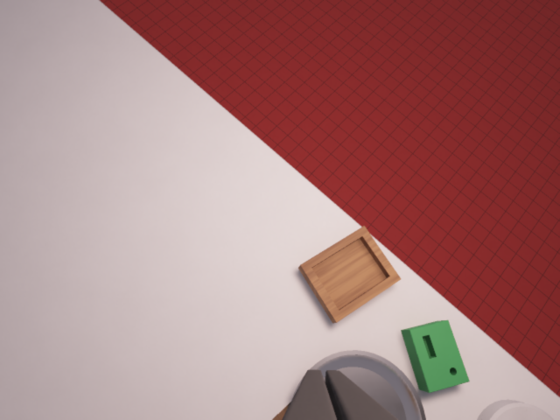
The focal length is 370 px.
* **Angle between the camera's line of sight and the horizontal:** 71 degrees
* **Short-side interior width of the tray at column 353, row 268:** 53 millimeters
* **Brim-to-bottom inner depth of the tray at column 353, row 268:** 12 millimeters
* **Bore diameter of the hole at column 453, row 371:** 7 millimeters
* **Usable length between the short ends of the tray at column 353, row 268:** 69 millimeters
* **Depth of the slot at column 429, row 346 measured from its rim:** 13 millimeters
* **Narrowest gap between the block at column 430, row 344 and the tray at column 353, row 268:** 45 millimeters
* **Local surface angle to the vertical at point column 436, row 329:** 89 degrees
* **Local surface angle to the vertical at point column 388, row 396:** 90 degrees
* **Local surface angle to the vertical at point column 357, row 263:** 90 degrees
